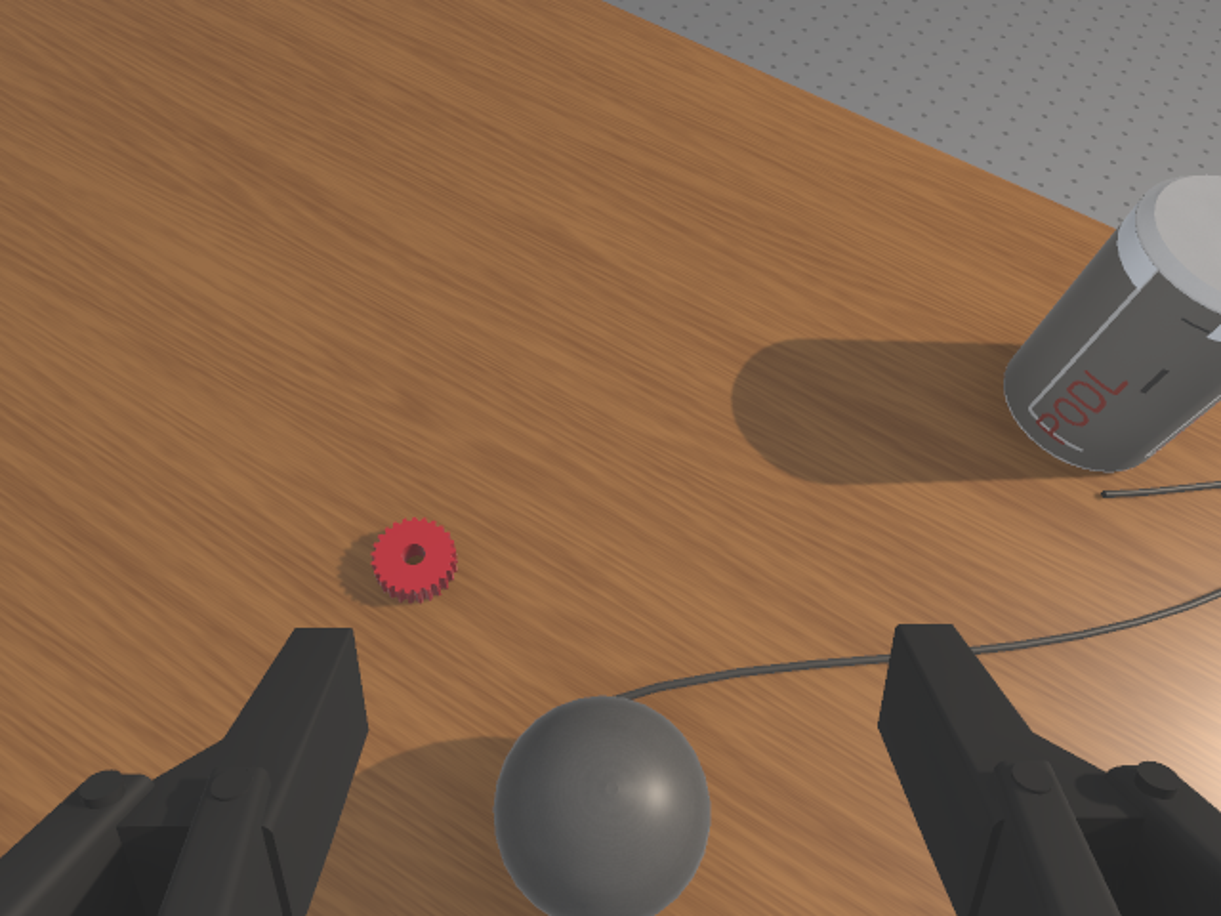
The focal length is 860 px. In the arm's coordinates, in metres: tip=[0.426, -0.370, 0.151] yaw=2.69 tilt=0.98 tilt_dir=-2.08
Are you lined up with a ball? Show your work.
Ball: pixel (601, 810)
Spot straight below the gripper: (581, 798)
Offset right in the image ~ 0.006 m
Offset up in the image ~ -0.003 m
Image right, in the arm's axes = (cos(yaw), sin(yaw)) = (cos(2.69), sin(2.69)) = (-0.900, 0.436)
Image up, in the arm's axes = (-sin(yaw), cos(yaw)) = (-0.436, -0.900)
Move = offset right * image right + offset up * image up = 0.006 * (-0.900, 0.436) + (-0.003) * (-0.436, -0.900) = (-0.004, 0.005) m
Target = tip + move = (0.426, -0.370) + (-0.004, 0.005) = (0.422, -0.365) m
Length of the move = sqrt((-0.004)**2 + 0.005**2) = 0.006 m
Lined up (within 0.02 m)? 0.006 < 0.02, so yes
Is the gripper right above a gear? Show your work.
Gear: pixel (409, 546)
Spot straight below the gripper: (581, 798)
Offset right in the image ~ -0.063 m
Offset up in the image ~ 0.100 m
Image right, in the arm's axes = (cos(yaw), sin(yaw)) = (cos(2.69), sin(2.69)) = (-0.900, 0.436)
Image up, in the arm's axes = (-sin(yaw), cos(yaw)) = (-0.436, -0.900)
Move = offset right * image right + offset up * image up = -0.063 * (-0.900, 0.436) + 0.100 * (-0.436, -0.900) = (0.013, -0.117) m
Target = tip + move = (0.426, -0.370) + (0.013, -0.117) = (0.439, -0.487) m
Length of the move = sqrt(0.013**2 + (-0.117)**2) = 0.118 m
Lined up (within 0.02 m)? 0.118 >= 0.02, so no
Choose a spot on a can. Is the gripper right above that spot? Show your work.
Can: pixel (1130, 336)
Spot straight below the gripper: (581, 798)
Offset right in the image ~ 0.207 m
Offset up in the image ~ 0.163 m
Image right, in the arm's axes = (cos(yaw), sin(yaw)) = (cos(2.69), sin(2.69)) = (-0.900, 0.436)
Image up, in the arm's axes = (-sin(yaw), cos(yaw)) = (-0.436, -0.900)
Move = offset right * image right + offset up * image up = 0.207 * (-0.900, 0.436) + 0.163 * (-0.436, -0.900) = (-0.257, -0.056) m
Target = tip + move = (0.426, -0.370) + (-0.257, -0.056) = (0.169, -0.426) m
Length of the move = sqrt((-0.257)**2 + (-0.056)**2) = 0.263 m
Lined up (within 0.02 m)? 0.263 >= 0.02, so no
